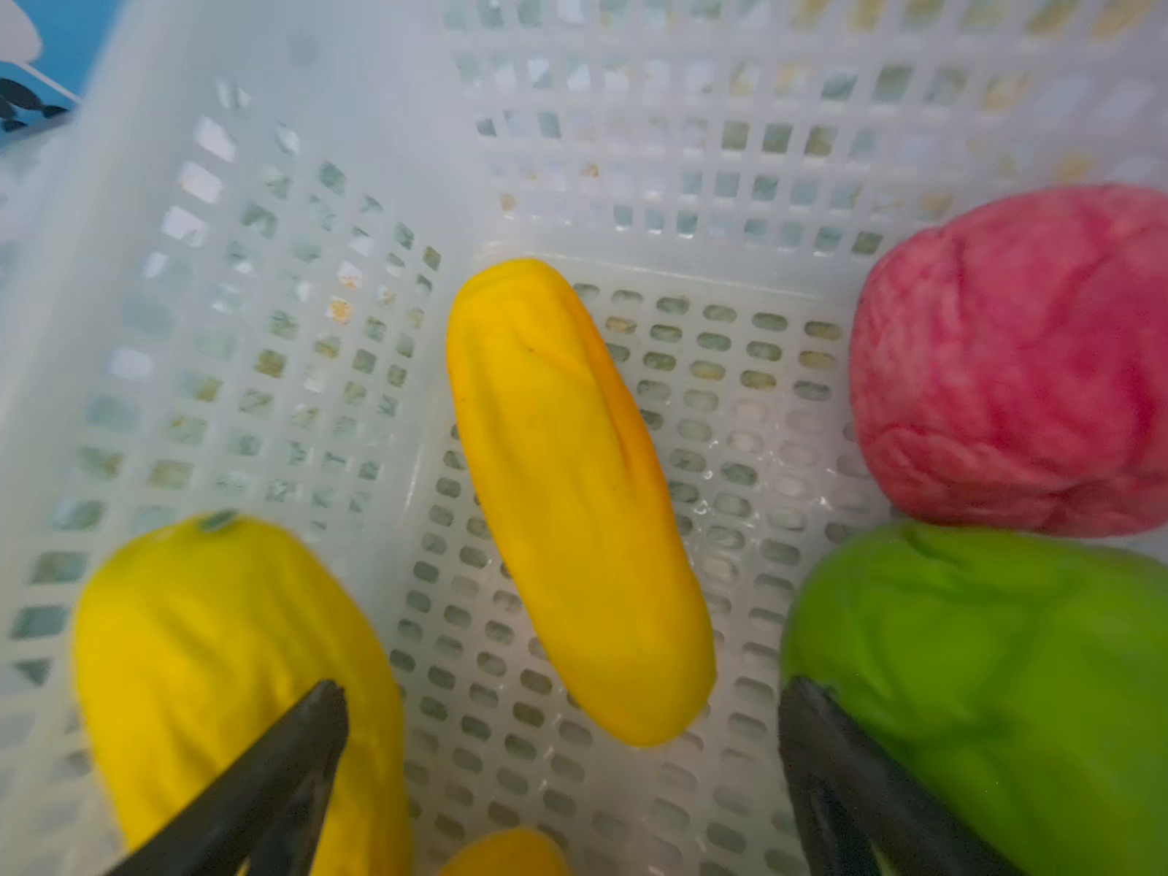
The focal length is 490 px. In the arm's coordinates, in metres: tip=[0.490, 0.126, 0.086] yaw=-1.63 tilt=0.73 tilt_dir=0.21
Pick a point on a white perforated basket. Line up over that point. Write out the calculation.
White perforated basket: at (275, 302)
Going straight down, the gripper lands at: (567, 684)
Offset right in the image ≈ -0.077 m
Offset up in the image ≈ 0.089 m
Image right, in the arm's axes = (cos(yaw), sin(yaw)) = (cos(-1.63), sin(-1.63)) = (-0.059, -0.998)
Image up, in the arm's axes = (-sin(yaw), cos(yaw)) = (0.998, -0.059)
Move = offset right × image right + offset up × image up = -0.077 × (-0.059, -0.998) + 0.089 × (0.998, -0.059) = (0.093, 0.072) m
Goal = tip + move = (0.490, 0.126) + (0.093, 0.072) = (0.583, 0.198) m
Length of the move = √(0.093² + 0.072²) = 0.118 m
Lined up before moving (within 0.02 m)? 0.118 ≥ 0.02, so no
